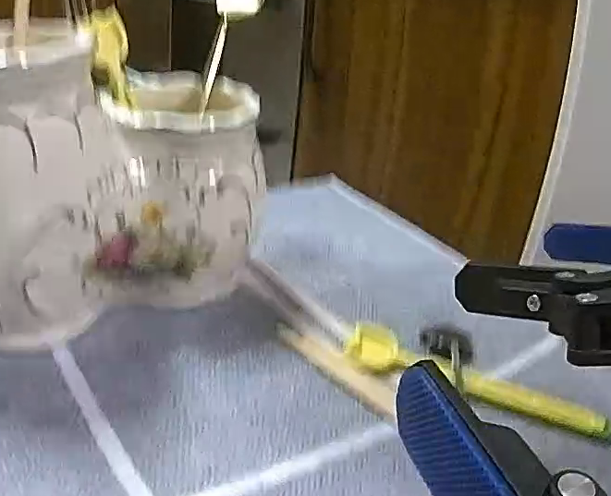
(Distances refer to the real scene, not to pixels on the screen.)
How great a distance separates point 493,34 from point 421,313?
358mm

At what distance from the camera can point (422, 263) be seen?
0.351 m

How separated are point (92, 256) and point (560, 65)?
0.454m

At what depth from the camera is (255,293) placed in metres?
0.302

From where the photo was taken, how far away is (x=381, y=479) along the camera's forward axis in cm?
20.3

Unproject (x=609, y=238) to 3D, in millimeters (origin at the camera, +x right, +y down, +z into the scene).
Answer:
(152, -2, 251)

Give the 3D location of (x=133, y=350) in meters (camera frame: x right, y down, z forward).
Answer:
(-0.076, 0.047, 0.247)

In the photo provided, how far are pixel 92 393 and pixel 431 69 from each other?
515mm

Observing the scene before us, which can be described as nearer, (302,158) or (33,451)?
(33,451)

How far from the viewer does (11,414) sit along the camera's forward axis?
0.643 ft

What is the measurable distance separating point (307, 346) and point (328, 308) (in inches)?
1.48

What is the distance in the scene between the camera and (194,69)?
989 millimetres

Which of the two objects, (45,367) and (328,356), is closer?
(45,367)

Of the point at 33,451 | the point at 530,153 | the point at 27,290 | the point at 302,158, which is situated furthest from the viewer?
the point at 302,158

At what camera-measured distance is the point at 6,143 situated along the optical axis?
0.179 metres

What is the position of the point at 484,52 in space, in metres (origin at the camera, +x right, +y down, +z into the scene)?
(0.193, -0.193, 0.542)

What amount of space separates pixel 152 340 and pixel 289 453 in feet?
0.288

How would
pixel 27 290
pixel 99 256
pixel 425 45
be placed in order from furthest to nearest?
pixel 425 45 → pixel 99 256 → pixel 27 290

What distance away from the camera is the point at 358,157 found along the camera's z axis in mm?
727

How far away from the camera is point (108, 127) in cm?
22.3

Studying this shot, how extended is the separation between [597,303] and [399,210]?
54.5 cm

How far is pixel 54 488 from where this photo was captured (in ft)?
0.565
